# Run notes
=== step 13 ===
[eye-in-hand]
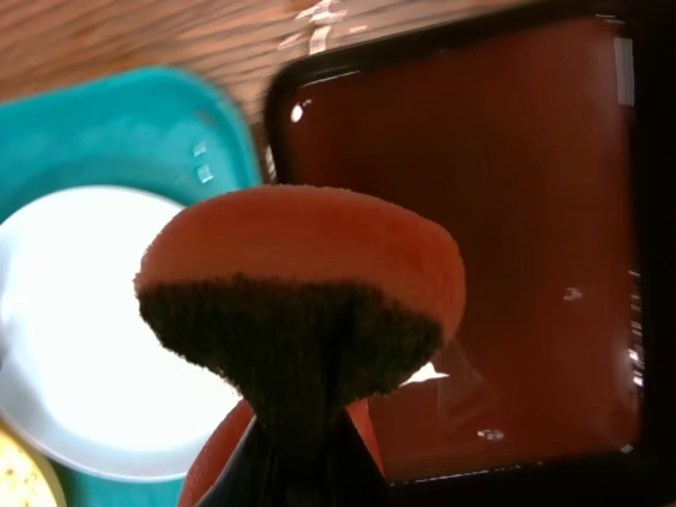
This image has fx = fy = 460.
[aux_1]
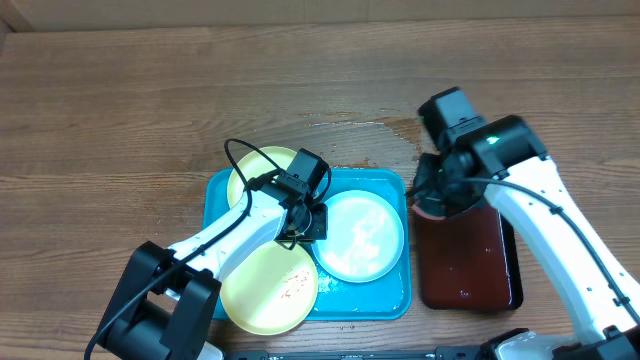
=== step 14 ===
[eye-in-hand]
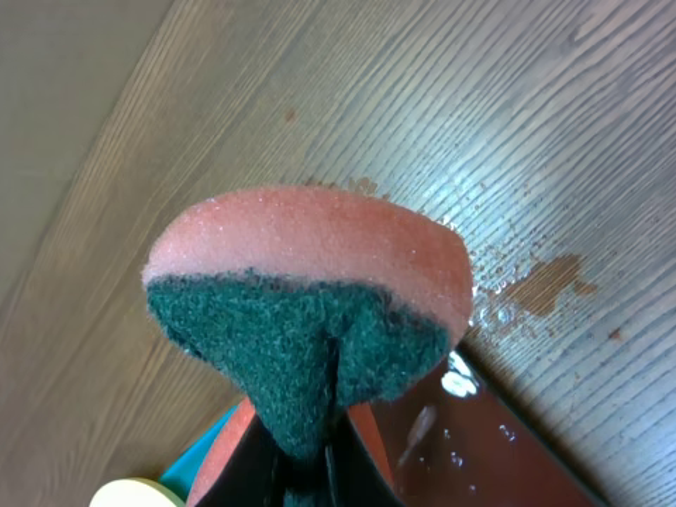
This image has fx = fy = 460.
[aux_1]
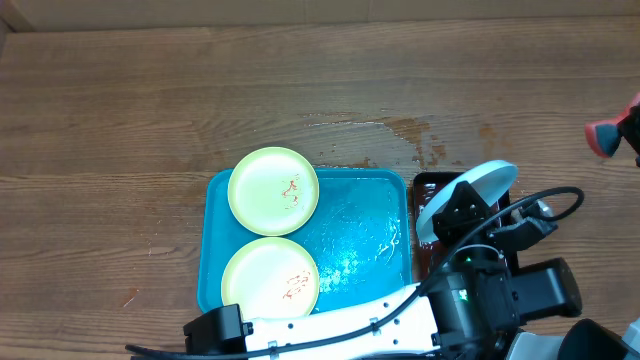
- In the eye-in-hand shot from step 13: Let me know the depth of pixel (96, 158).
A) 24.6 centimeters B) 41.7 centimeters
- A) 24.6 centimeters
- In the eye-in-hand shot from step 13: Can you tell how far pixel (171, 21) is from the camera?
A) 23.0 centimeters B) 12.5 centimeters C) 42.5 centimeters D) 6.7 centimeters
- A) 23.0 centimeters
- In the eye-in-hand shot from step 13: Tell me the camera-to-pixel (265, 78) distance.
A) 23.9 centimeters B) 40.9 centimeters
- A) 23.9 centimeters
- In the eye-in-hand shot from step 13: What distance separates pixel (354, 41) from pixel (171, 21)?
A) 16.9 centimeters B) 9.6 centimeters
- B) 9.6 centimeters
